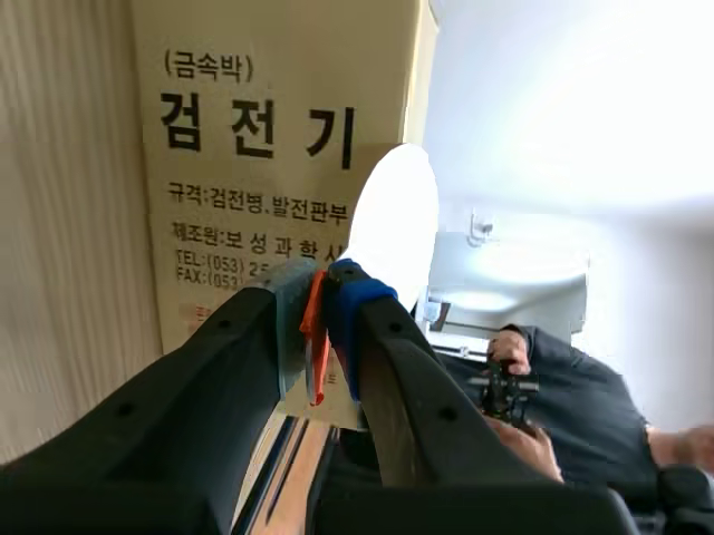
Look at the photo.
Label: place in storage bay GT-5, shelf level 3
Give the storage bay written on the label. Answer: GT-5
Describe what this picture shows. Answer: A dark gripper with blue and orange pieces at its tips is in front of a white rounded object and a beige box with Korean text, while a person in dark clothing holds a device in the background.
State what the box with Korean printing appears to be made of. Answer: It appears to be made of cardboard.
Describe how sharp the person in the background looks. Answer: Slightly blurry
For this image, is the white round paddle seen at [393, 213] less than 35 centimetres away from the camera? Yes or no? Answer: Yes
